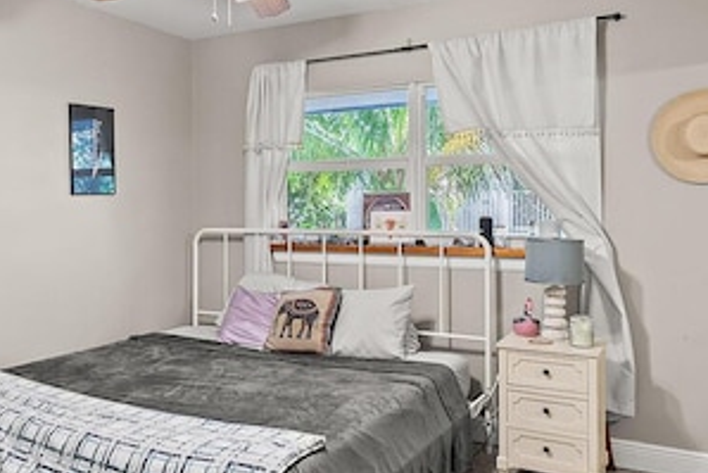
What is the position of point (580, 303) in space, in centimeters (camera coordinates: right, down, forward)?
(112, 34, 393)

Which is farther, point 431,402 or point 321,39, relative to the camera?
point 321,39

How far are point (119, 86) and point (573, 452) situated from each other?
316 centimetres

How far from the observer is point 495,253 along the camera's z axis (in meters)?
4.08

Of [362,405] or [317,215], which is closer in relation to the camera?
[362,405]

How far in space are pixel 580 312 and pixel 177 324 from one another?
2.50 metres

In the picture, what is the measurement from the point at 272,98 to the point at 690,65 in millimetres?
2277

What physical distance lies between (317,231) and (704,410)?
2170 mm

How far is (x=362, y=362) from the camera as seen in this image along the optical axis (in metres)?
3.65

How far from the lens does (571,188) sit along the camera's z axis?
3938mm

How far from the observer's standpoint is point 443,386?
3.47 m

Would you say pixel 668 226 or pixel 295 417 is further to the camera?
pixel 668 226

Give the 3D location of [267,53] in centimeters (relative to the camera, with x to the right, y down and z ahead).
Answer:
(-57, -117, 473)

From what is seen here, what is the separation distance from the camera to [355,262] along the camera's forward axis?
14.6ft

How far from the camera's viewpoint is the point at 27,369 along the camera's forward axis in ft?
10.6

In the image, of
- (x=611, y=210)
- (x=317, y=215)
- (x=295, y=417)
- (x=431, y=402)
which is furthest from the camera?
(x=317, y=215)

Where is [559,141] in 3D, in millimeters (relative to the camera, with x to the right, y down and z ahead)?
(1023, -483, 3946)

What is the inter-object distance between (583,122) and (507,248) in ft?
2.42

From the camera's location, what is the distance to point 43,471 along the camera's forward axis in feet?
7.84

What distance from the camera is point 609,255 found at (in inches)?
152

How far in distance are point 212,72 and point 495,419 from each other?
2828 mm

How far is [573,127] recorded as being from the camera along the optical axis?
3.90 metres

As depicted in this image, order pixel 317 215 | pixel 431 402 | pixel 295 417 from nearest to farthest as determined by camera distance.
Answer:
pixel 295 417 → pixel 431 402 → pixel 317 215
